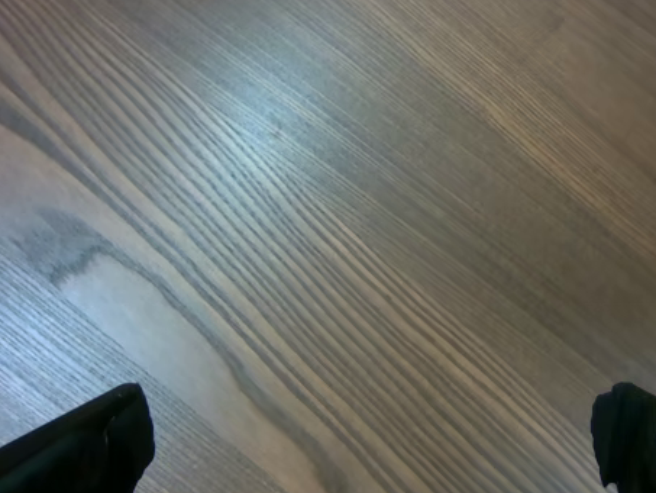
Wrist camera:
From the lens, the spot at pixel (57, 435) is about 3.0 in away.
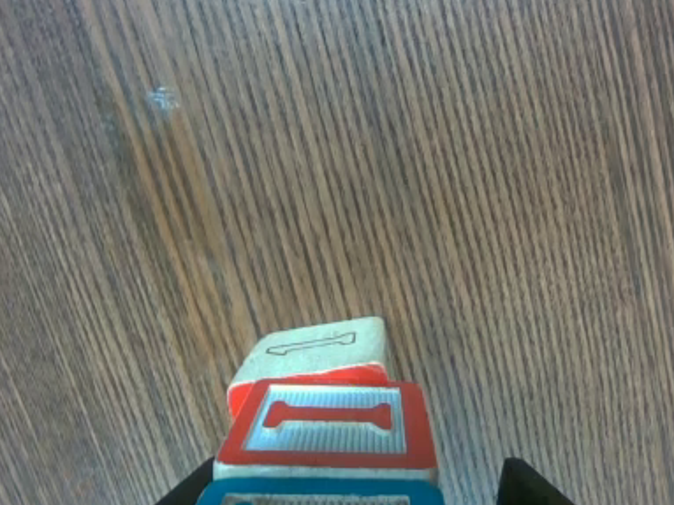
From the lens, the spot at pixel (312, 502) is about 2.6 in away.
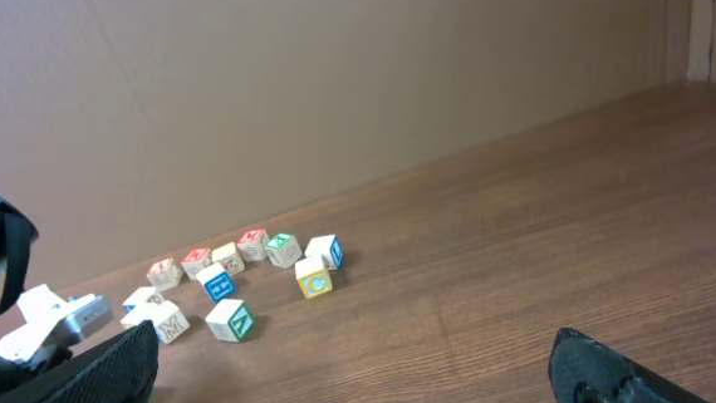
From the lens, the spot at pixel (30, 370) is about 10.7 in away.
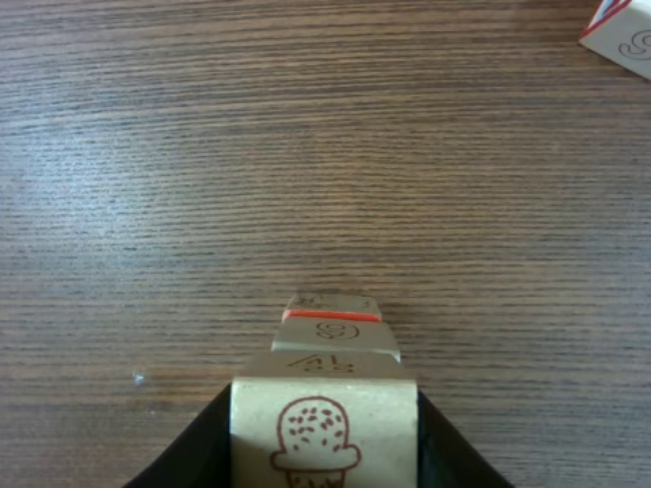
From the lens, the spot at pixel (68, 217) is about 6.5 in away.
